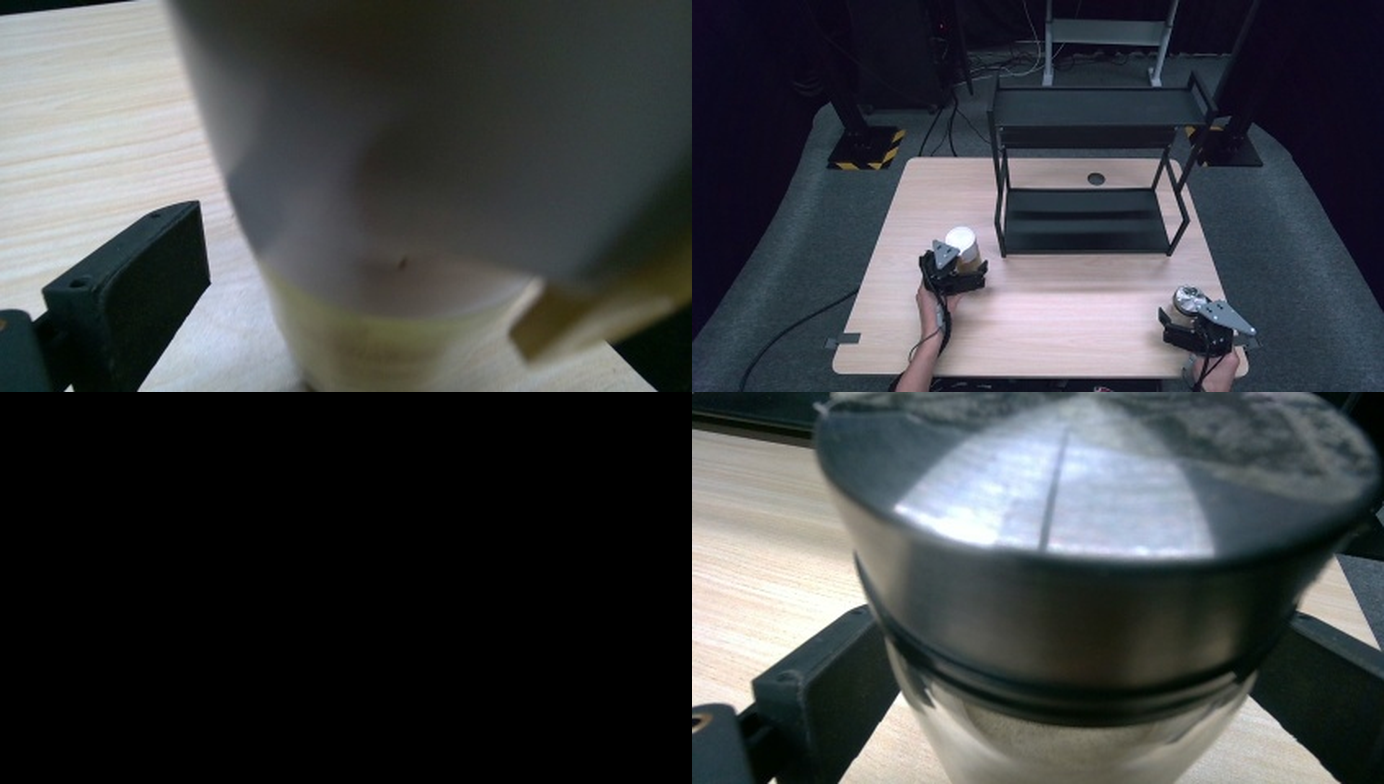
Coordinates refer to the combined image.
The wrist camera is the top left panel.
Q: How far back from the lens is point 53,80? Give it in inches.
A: 10.3 inches
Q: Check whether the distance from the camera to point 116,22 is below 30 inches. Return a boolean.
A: true
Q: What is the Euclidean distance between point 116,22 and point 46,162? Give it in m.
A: 0.193 metres
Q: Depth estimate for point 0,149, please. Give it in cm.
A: 21.1 centimetres
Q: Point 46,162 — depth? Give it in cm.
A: 20.2 centimetres
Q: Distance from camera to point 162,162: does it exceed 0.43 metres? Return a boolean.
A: false
